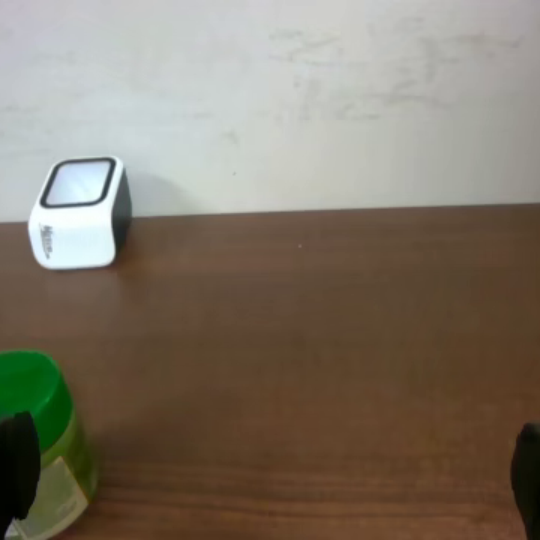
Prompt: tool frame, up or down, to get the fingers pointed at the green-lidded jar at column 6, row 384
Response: down

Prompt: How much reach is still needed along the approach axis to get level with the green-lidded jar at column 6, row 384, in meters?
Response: 0.126

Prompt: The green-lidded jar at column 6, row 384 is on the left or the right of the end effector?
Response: left

